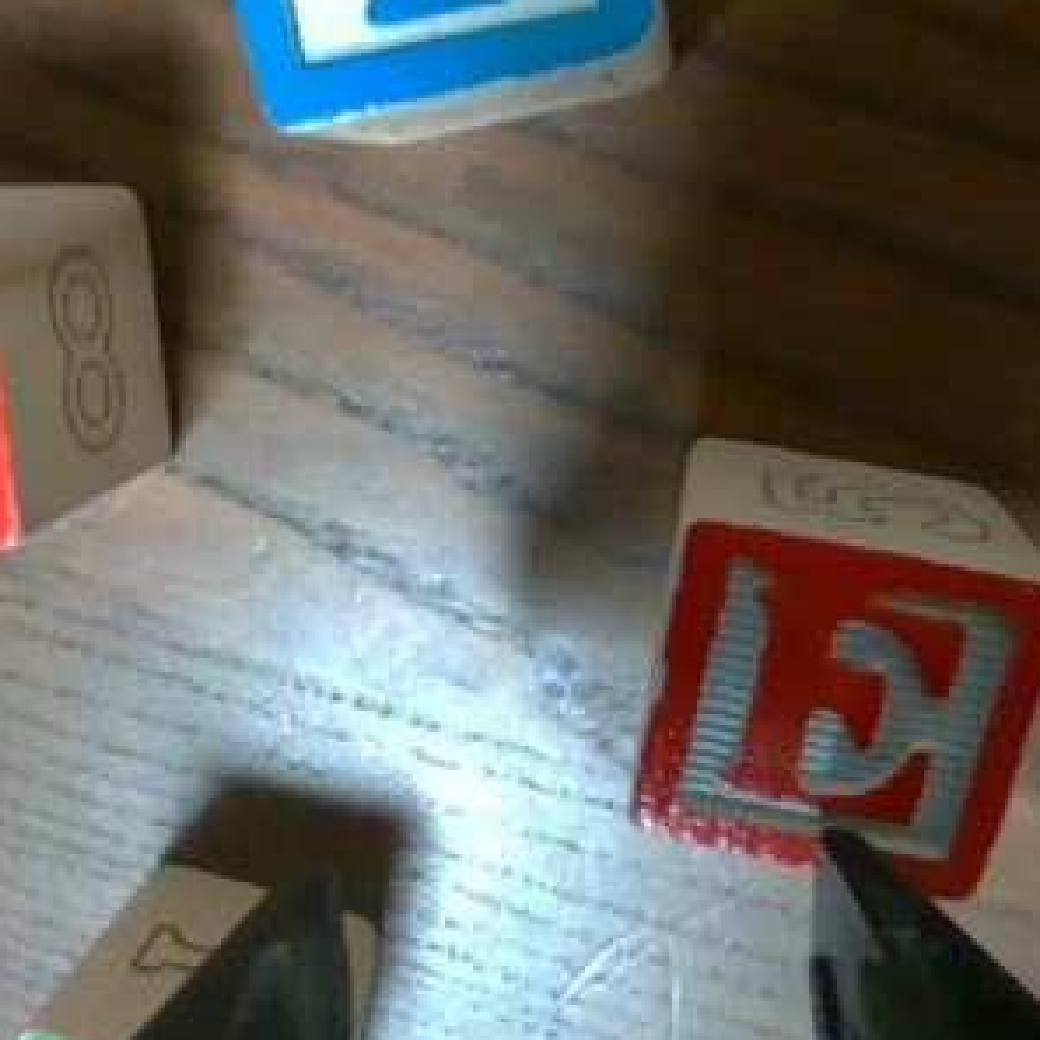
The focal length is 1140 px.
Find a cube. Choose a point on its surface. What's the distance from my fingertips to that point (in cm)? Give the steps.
Where the fingertips would meet: pixel (542, 944), depth ~ 9.5 cm
Cube: pixel (863, 590), depth ~ 8.9 cm
Forward = object depth - fingertip depth = 8.9 - 9.5 = -0.6 cm
Right of the fingertips ~ 2.5 cm
Down from the fingertips ~ -3.0 cm
Total distance = sqrt(forward**2 + right**2 + down**2) = sqrt((-0.6)**2 + 2.5**2 + (-3.0)**2) = 4.0 cm
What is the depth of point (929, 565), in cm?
8.8
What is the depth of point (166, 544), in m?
0.128
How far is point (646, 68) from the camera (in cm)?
9.5
